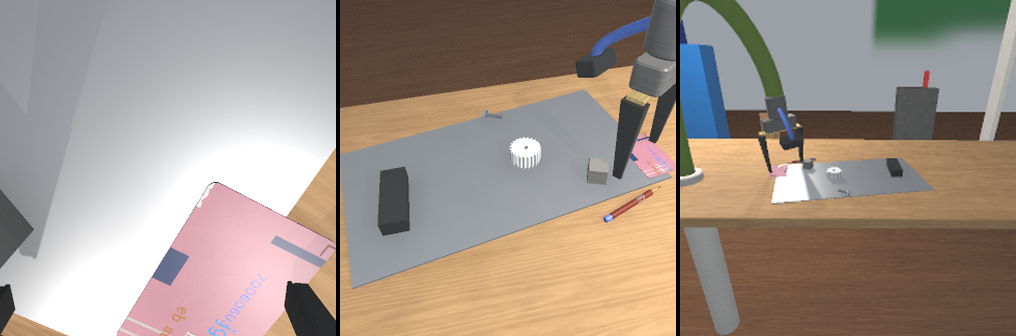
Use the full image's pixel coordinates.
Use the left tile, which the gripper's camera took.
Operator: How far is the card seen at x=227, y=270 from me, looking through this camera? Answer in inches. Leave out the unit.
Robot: 5.2
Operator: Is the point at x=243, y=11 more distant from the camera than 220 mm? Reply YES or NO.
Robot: NO
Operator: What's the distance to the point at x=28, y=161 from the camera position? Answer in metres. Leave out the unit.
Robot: 0.123
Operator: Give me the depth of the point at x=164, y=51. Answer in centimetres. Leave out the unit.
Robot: 10.6
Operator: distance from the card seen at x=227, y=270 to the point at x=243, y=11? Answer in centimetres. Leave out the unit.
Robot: 9.2
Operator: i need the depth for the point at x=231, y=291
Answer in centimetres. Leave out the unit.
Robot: 13.5
